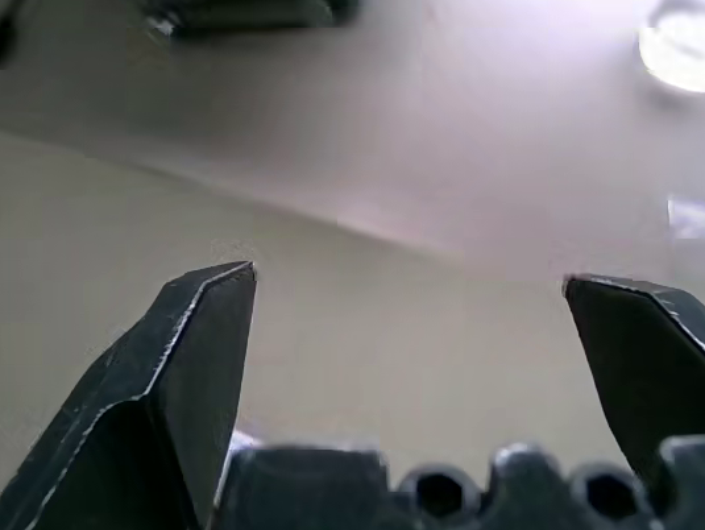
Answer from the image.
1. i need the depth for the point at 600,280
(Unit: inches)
I'd estimate 3.5 inches.
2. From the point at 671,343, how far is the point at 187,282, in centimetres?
Best guess: 6.9 centimetres.
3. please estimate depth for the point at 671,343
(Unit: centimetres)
6.8 centimetres.
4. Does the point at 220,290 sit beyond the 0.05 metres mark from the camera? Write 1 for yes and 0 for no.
1
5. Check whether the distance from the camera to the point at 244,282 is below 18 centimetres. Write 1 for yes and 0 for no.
1
